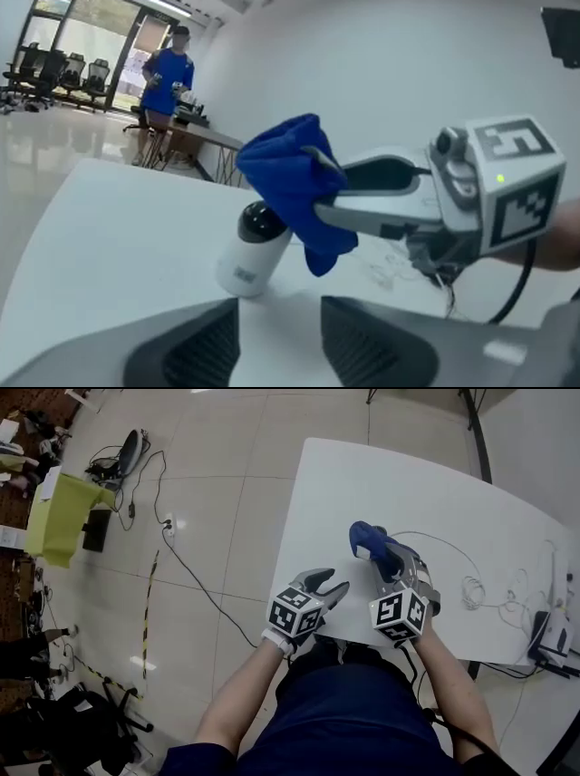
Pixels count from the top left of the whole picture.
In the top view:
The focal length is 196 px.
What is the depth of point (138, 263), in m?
0.19
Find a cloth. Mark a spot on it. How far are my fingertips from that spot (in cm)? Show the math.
Where the fingertips would meet: pixel (285, 293), depth ≈ 11.0 cm
Cloth: pixel (298, 178), depth ≈ 13.0 cm
Ahead = object depth − fingertip depth = 13.0 − 11.0 = 2.0 cm
Right of the fingertips ≈ 1.0 cm
Down from the fingertips ≈ -7.0 cm
Straight-line distance = √(ahead² + right² + down²) = √(2.0² + 1.0² + (-7.0)²) = 7.3 cm
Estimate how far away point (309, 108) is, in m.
1.43
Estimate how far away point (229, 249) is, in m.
0.22
